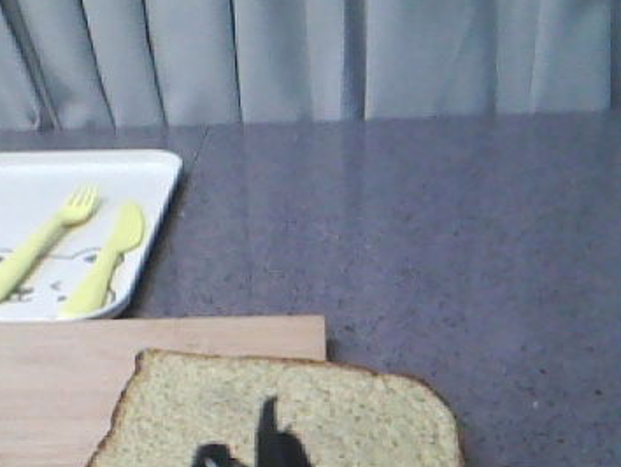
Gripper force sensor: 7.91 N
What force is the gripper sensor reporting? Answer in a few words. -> 7.91 N
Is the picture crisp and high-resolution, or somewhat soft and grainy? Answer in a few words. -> Somewhat soft and grainy
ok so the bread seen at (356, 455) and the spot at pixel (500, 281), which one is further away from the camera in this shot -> The spot at pixel (500, 281).
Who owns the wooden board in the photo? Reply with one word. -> Unknown
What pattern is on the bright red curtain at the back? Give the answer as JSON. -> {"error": "The curtain is not bright red; it is a pale grey-blue.", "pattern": "none visible, just folds"}
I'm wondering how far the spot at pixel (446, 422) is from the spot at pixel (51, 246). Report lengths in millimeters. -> About 312 mm, straight-line.
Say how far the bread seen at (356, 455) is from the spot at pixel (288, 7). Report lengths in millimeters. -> Around 496 mm, point to point.
